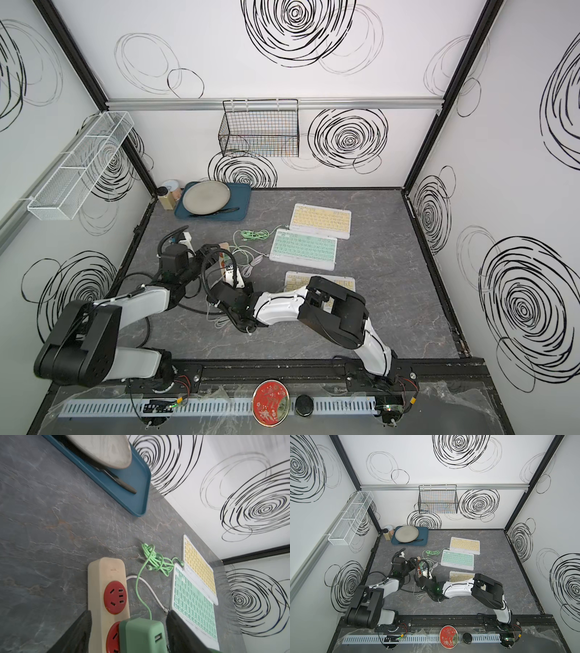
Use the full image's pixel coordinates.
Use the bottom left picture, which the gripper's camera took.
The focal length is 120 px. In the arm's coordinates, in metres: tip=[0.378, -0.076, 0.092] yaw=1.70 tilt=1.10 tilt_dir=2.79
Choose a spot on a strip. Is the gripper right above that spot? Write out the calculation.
Strip: pixel (105, 571)
Going straight down, the gripper lands at: (96, 612)
Error right in the picture ≈ 0.008 m
Error up in the picture ≈ 0.044 m
Picture right, in the arm's axes = (cos(yaw), sin(yaw)) = (cos(1.70), sin(1.70)) = (-0.129, 0.992)
Picture up, in the arm's axes = (-sin(yaw), cos(yaw)) = (-0.992, -0.129)
Move = error right × picture right + error up × picture up = 0.008 × (-0.129, 0.992) + 0.044 × (-0.992, -0.129) = (-0.045, 0.002) m
Goal = tip + move = (0.378, -0.076) + (-0.045, 0.002) = (0.333, -0.074) m
Distance to move = √((-0.045)² + 0.002²) = 0.045 m
Lined up (within 0.02 m)? 0.045 ≥ 0.02, so no
